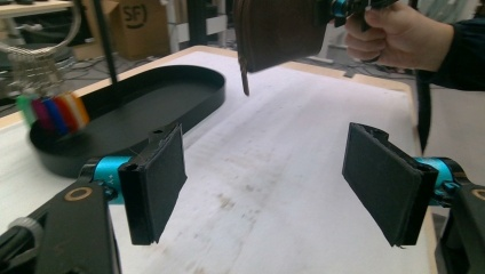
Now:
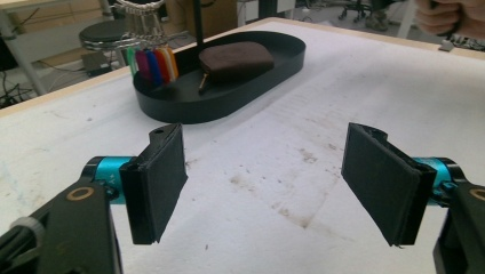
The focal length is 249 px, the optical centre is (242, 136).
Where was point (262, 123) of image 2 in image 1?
hidden
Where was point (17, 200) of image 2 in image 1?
out of view
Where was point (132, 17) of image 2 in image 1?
[20, 65]
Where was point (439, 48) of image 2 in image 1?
[344, 75]
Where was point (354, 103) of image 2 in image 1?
[271, 137]
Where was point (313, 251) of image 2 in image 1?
out of view
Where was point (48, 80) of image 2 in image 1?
out of view
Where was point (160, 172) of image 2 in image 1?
on the gripper
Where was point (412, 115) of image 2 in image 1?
[321, 146]
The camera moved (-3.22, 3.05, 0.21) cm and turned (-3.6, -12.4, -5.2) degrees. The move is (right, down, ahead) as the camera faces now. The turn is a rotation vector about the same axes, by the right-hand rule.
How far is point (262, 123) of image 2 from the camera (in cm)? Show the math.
Match in image 1: hidden, so can't triangulate
Depth ~ 28.8 cm
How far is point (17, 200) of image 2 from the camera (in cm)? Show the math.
Match in image 1: out of view, so can't triangulate
Depth ~ 20.8 cm
